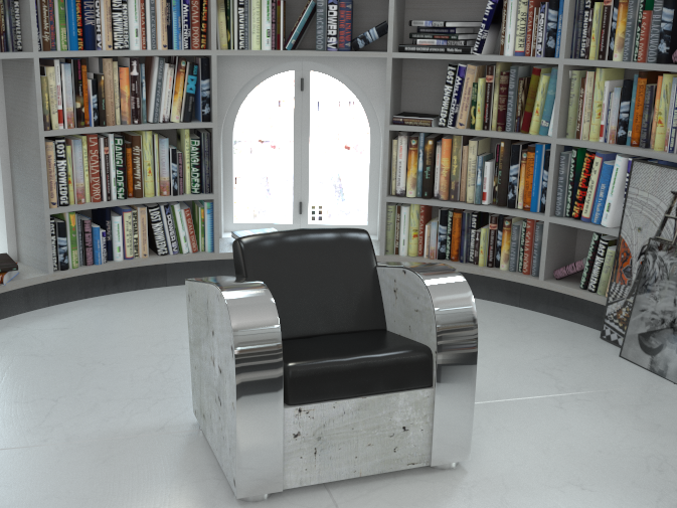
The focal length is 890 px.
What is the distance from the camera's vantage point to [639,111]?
4.15 meters

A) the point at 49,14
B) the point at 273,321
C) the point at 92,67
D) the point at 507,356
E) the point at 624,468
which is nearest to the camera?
the point at 273,321

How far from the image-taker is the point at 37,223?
451 cm

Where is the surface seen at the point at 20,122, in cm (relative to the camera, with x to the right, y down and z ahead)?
(-160, -66, 444)

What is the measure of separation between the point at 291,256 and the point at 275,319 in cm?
55

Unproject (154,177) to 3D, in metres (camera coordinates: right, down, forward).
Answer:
(-1.00, -0.41, 4.80)

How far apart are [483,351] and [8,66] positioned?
2722 mm

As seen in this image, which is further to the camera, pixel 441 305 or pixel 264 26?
pixel 264 26

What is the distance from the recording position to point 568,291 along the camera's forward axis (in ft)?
14.8

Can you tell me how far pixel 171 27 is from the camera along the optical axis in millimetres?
4682

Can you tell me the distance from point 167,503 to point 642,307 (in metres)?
2.31

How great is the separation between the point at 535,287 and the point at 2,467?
2799 millimetres

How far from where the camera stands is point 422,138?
4.83 m

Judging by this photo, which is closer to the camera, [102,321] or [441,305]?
[441,305]

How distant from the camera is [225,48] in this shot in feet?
15.6

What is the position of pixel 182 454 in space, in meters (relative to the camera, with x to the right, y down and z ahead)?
(-0.54, 0.70, 3.07)

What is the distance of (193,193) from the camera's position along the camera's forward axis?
4.89 meters

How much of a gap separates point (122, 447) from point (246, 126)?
88.7 ft

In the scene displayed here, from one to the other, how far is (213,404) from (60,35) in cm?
234

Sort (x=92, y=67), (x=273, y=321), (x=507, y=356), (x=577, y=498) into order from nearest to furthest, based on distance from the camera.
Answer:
1. (x=273, y=321)
2. (x=577, y=498)
3. (x=507, y=356)
4. (x=92, y=67)

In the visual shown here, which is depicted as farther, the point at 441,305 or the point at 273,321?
the point at 441,305

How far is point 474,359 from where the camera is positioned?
2.93 meters

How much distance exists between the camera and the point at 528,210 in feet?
15.3
